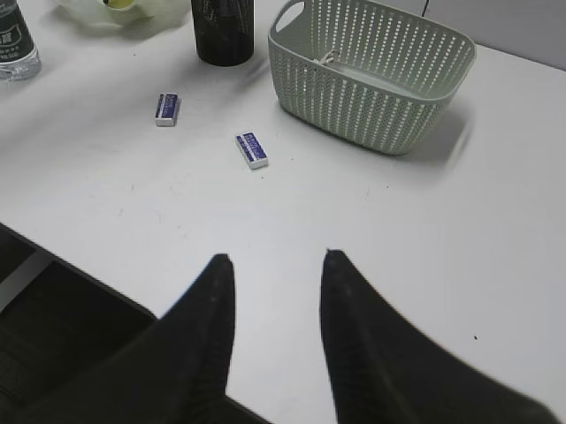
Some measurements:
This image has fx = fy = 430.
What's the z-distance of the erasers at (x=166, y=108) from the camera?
48.7 cm.
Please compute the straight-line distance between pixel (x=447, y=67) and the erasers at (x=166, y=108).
32.1 cm.
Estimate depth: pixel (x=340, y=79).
41.6 cm.
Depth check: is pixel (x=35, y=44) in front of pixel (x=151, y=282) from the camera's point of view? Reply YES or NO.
NO.
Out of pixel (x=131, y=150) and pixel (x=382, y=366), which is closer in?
Pixel (x=382, y=366).
